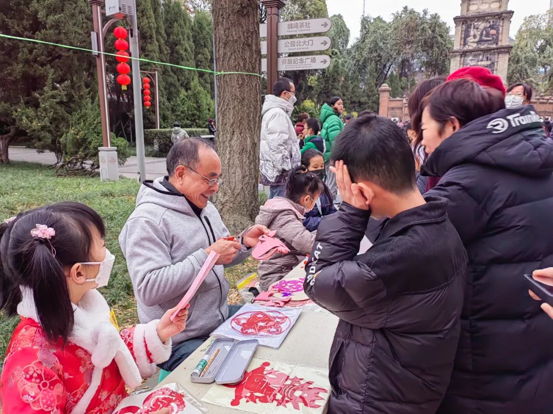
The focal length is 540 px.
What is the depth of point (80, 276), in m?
1.406
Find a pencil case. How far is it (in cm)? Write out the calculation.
Position in the image: (226, 361)
Edge pixels: (192, 382), (258, 341)
Span in the image = sqrt((258 - 192)**2 + (382 - 341)**2) = 78 px
True span ~ 22.7 cm
Depth = focal length * true span / span in the image = 540 * 22.7 / 78 = 157.2 cm
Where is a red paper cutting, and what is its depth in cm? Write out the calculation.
Position in the image: (277, 390)
Edge pixels: (226, 385), (326, 393)
Span in the image = sqrt((326 - 226)**2 + (393 - 385)**2) = 100 px
True span ~ 27.7 cm
Depth = focal length * true span / span in the image = 540 * 27.7 / 100 = 149.6 cm
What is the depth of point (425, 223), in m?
1.291
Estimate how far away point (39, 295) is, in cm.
129.5
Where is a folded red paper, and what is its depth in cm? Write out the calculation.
Position in the image: (197, 281)
Edge pixels: (171, 321), (216, 252)
Span in the image = sqrt((216 - 171)**2 + (321 - 252)**2) = 82 px
True span ~ 24.2 cm
Depth = focal length * true span / span in the image = 540 * 24.2 / 82 = 159.4 cm
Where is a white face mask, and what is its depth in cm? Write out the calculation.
Position in the image: (103, 270)
Edge pixels: (97, 288), (109, 250)
Span in the image = sqrt((109 - 97)**2 + (288 - 250)**2) = 40 px
True span ~ 10.5 cm
Depth = focal length * true span / span in the image = 540 * 10.5 / 40 = 141.8 cm
